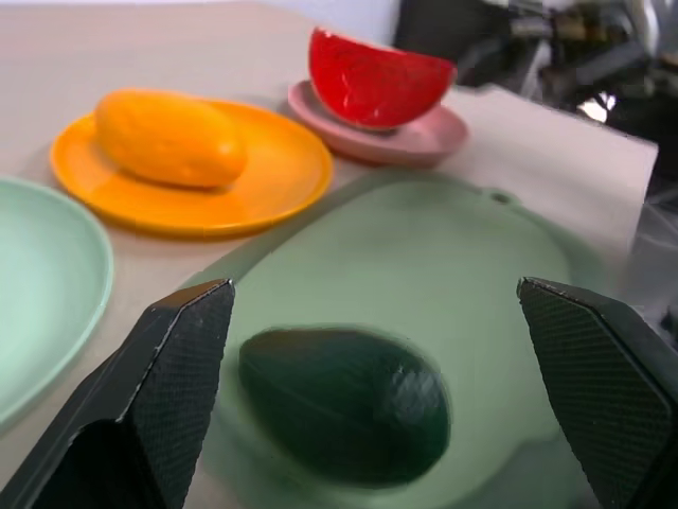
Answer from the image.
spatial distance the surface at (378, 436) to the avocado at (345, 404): 1.4 cm.
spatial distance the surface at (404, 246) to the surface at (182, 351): 22.1 cm.
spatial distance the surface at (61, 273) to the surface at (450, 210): 26.3 cm.
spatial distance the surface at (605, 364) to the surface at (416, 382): 7.6 cm.
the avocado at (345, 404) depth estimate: 13.8 cm.
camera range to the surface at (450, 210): 33.1 cm.
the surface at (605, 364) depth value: 6.9 cm.
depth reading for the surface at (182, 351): 7.2 cm.
